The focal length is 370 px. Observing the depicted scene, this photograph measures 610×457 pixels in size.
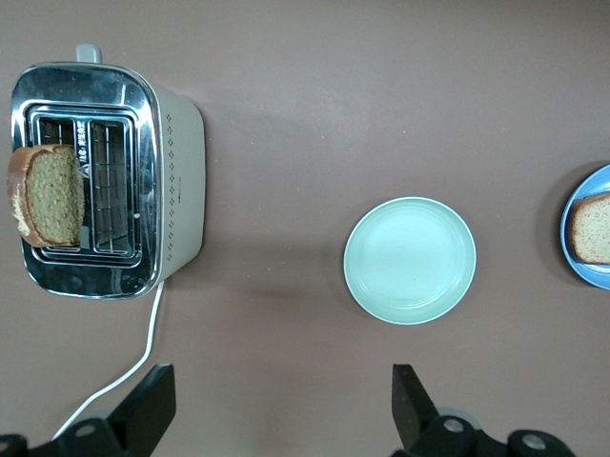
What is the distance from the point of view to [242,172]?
55.9 cm

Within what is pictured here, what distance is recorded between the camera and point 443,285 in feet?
1.890

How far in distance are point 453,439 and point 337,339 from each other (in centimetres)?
51.7

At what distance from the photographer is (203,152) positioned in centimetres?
53.0

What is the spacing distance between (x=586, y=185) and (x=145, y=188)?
1.984ft

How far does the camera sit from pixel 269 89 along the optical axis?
53.8 centimetres

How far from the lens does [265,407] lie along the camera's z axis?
0.625m

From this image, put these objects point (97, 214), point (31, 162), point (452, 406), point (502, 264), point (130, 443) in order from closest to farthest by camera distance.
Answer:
point (130, 443)
point (31, 162)
point (97, 214)
point (502, 264)
point (452, 406)

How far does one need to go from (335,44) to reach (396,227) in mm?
281

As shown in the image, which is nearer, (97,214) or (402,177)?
(97,214)

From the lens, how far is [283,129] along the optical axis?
1.798 feet

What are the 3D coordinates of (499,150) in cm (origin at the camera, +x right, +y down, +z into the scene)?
(28.6, -12.2, 54.8)

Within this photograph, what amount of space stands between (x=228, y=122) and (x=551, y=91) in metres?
0.475

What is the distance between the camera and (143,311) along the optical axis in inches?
23.57

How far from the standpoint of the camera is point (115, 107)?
36.8 cm

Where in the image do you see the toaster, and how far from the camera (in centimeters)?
(182, 190), 45.1 centimeters

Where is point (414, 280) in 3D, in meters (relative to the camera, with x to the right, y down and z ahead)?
(0.166, 0.075, 0.578)

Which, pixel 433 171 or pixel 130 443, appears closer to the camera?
pixel 130 443
